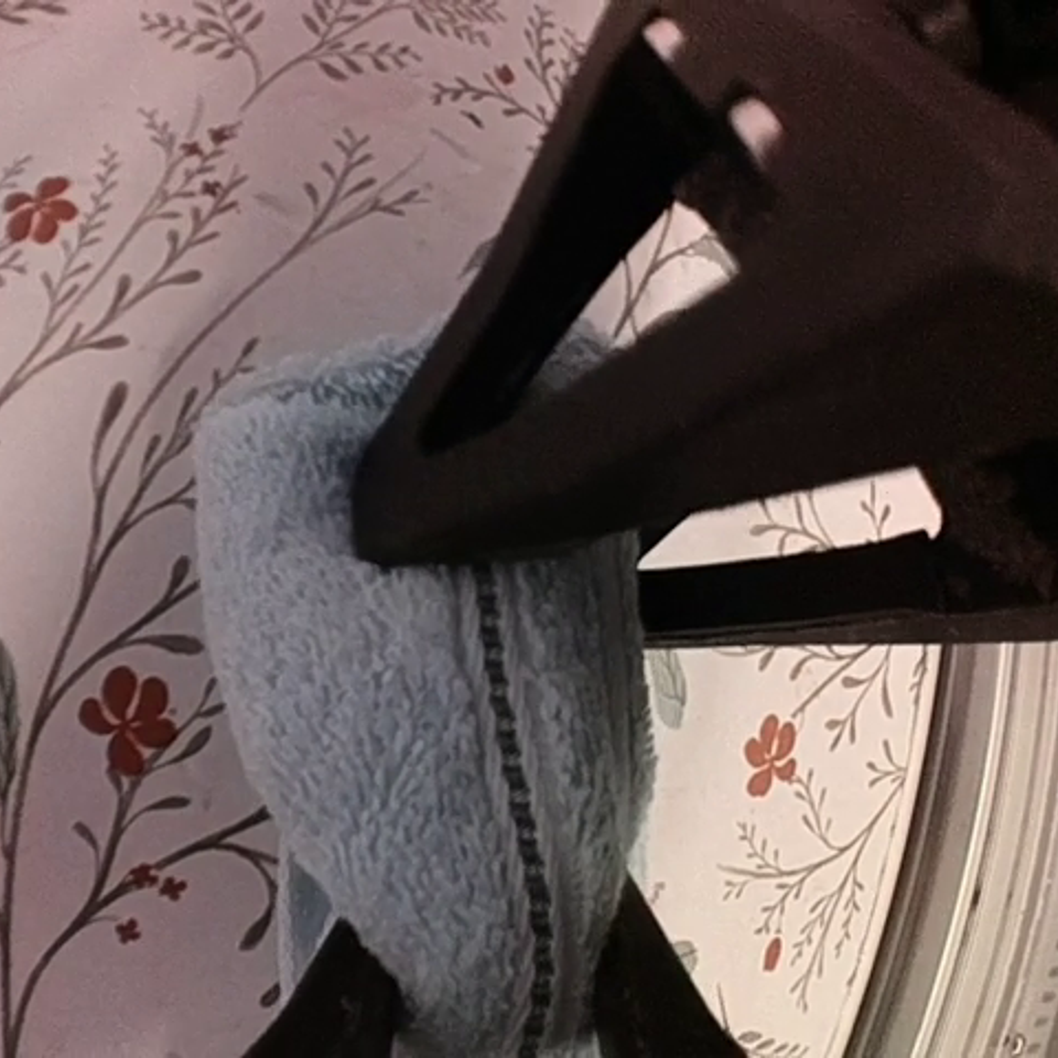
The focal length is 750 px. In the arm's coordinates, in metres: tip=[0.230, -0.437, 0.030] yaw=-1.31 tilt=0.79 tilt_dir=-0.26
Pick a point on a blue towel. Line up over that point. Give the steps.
Blue towel: at (444, 732)
Where the gripper would land: (424, 856)
Gap right in the image ≈ -0.018 m, after correcting for the viewing angle (in raw pixels, the point is right of the landing spot)
Gap up in the image ≈ 0.026 m
Image right, in the arm's axes = (cos(yaw), sin(yaw)) = (cos(-1.31), sin(-1.31)) = (0.258, -0.966)
Image up, in the arm's axes = (-sin(yaw), cos(yaw)) = (0.966, 0.258)
Move = gap right × image right + gap up × image up = -0.018 × (0.258, -0.966) + 0.026 × (0.966, 0.258) = (0.020, 0.024) m
Target = tip + move = (0.230, -0.437) + (0.020, 0.024) = (0.250, -0.413) m
Length of the move = √(0.020² + 0.024²) = 0.031 m
Lined up before the move (within 0.02 m)? 0.031 ≥ 0.02, so no
